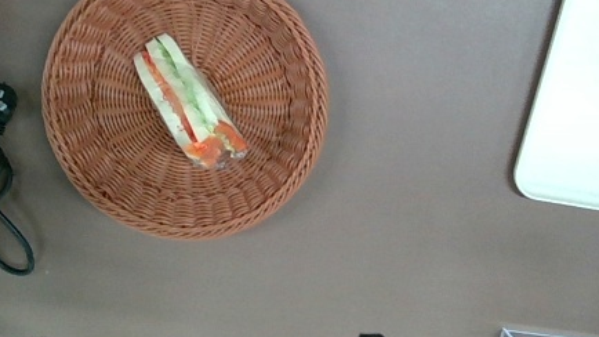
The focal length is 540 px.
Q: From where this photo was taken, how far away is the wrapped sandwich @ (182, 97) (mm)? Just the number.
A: 507
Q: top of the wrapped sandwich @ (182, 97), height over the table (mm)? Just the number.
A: 133
